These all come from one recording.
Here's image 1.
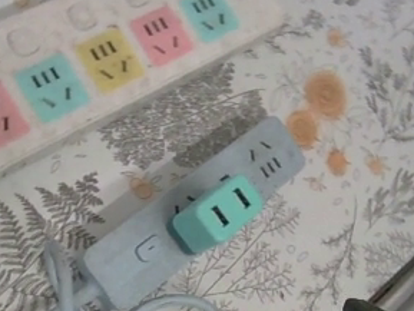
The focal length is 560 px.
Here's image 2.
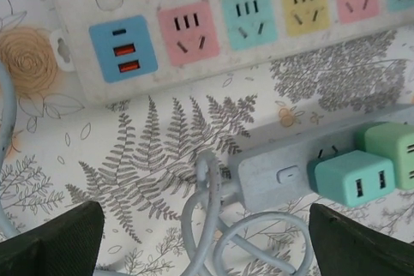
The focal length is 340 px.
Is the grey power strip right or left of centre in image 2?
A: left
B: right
B: right
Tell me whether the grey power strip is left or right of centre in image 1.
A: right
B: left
B: left
